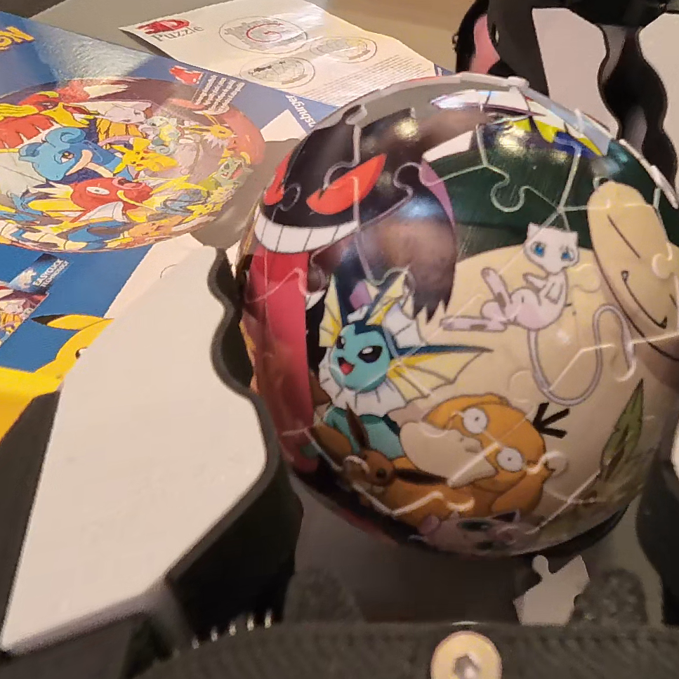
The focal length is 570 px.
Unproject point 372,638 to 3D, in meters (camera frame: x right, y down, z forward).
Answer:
(0.004, 0.026, 0.055)

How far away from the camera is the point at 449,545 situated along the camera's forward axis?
0.407ft

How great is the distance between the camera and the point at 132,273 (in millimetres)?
215

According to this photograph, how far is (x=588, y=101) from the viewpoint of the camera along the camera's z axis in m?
0.17

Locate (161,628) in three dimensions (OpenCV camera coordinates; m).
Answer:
(-0.017, 0.029, 0.069)

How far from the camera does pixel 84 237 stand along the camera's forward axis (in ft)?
0.74

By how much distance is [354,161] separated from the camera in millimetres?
114

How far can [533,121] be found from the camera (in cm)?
10.8

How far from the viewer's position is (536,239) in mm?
99

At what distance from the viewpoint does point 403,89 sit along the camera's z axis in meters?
0.12

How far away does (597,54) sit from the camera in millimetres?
177

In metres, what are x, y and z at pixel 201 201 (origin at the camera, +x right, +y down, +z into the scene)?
(-0.050, -0.057, 0.238)
